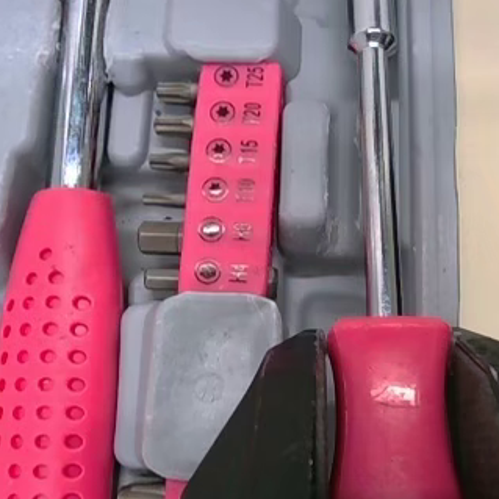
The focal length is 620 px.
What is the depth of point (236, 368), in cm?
10.2
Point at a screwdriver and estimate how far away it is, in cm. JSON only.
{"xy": [49, 479], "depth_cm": 9.7}
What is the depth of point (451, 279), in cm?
10.5
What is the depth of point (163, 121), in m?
0.118
